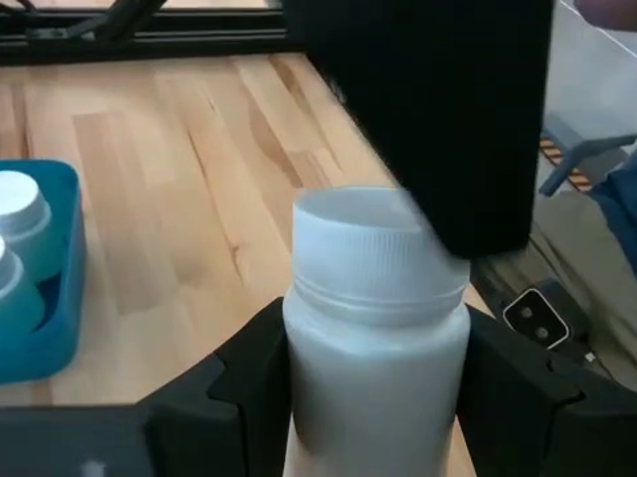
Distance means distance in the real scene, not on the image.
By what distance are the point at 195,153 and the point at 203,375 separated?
0.376 m

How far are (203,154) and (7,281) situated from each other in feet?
0.708

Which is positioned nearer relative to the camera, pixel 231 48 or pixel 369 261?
pixel 369 261

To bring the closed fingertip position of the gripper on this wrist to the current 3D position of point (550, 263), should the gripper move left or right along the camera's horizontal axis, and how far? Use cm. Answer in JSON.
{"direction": "right", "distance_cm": 35.5}

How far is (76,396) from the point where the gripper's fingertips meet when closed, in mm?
238

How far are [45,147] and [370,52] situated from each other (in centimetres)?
41.2

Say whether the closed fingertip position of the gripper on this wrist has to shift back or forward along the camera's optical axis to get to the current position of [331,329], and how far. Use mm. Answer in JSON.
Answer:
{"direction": "back", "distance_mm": 30}

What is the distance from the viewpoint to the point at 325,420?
85mm

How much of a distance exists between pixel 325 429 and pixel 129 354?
242 mm

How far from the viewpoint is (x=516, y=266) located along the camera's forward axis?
2.196ft

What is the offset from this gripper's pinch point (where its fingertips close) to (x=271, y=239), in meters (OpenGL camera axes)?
(-0.053, 0.020, -0.260)

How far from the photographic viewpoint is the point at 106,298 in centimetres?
30.7

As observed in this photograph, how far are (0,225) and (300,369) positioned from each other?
0.802 ft

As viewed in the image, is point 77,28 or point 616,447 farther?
point 77,28

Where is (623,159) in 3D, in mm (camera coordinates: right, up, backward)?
(600, 156, -824)

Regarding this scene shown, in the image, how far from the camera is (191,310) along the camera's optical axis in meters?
0.315

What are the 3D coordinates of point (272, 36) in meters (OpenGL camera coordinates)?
(-0.056, 0.250, -0.534)

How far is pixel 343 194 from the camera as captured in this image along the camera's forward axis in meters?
0.092

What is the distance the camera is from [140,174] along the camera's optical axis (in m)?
0.384

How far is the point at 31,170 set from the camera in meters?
0.282

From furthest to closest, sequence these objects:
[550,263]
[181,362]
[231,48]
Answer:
1. [550,263]
2. [231,48]
3. [181,362]

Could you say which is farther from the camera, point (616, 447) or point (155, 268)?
point (155, 268)

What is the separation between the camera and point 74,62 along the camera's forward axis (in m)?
0.453

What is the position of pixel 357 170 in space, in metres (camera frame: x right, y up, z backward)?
(0.041, 0.071, -0.446)

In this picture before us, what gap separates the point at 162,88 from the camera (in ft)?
1.517

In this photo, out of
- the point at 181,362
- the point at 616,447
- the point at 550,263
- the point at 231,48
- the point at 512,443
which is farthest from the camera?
the point at 550,263
